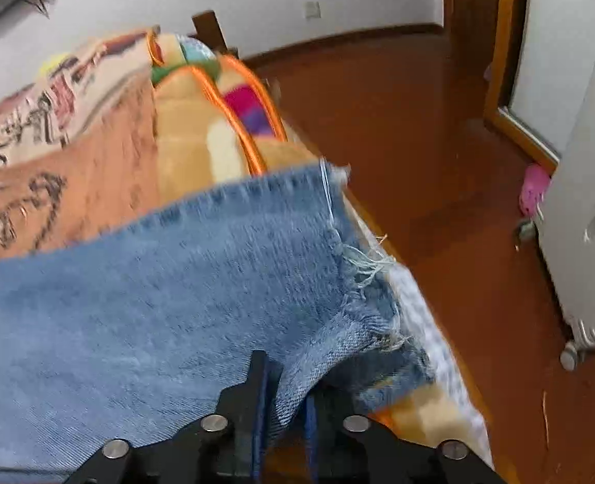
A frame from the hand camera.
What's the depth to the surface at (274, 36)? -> 141.4 centimetres
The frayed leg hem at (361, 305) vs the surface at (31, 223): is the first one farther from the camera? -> no
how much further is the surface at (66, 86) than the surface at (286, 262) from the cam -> 25.1 centimetres
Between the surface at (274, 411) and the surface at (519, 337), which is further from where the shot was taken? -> the surface at (519, 337)
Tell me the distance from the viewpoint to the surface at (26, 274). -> 14.7 centimetres
